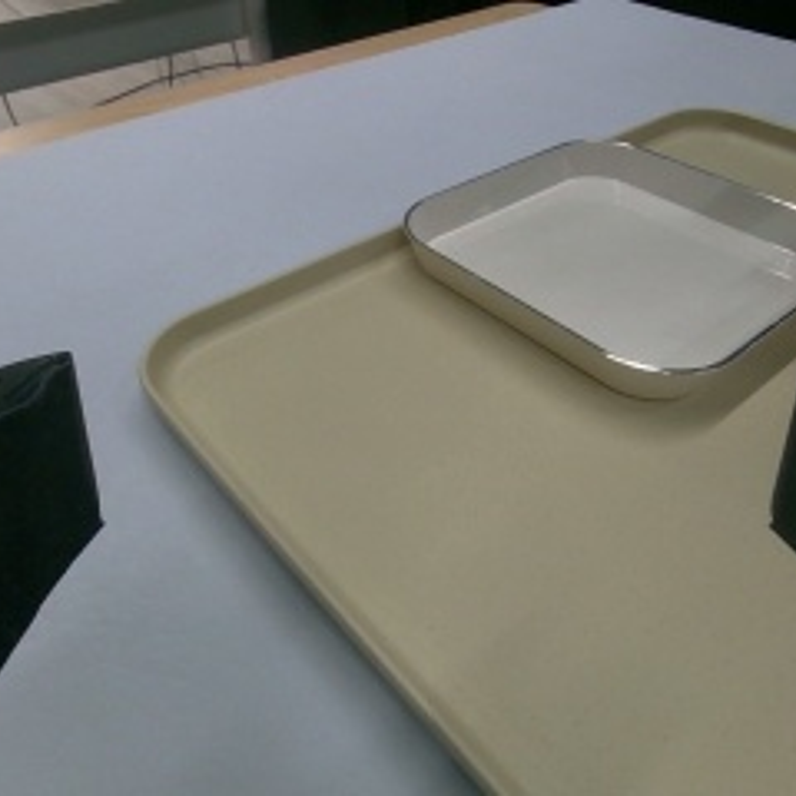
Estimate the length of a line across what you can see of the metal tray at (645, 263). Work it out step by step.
True size ≈ 15.6 cm
Opposite edges: (435, 196), (777, 323)
Size in the image = √((777 − 435)² + (323 − 196)²) = 365 px
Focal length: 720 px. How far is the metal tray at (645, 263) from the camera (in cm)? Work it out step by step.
Depth = focal length × true size / size in the image = 720 × 15.6 / 365 = 30.8 cm
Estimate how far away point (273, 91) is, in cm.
49.6
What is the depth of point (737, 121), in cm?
41.6
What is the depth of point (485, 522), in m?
0.22
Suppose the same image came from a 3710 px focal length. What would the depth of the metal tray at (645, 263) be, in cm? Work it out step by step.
Depth = focal length × true size / size in the image = 3710 × 15.6 / 365 = 158.6 cm
